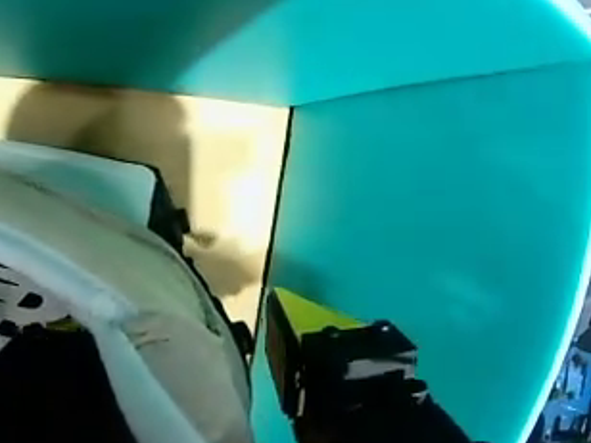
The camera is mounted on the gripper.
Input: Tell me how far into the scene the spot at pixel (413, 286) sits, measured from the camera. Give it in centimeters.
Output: 11.2 cm
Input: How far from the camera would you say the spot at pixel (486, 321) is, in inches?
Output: 3.6 in
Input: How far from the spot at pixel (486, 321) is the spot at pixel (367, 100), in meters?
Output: 0.079 m
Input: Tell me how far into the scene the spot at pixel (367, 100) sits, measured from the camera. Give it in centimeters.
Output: 13.0 cm
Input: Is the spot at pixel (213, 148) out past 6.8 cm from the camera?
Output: yes
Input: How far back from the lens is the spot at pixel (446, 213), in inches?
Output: 4.1 in
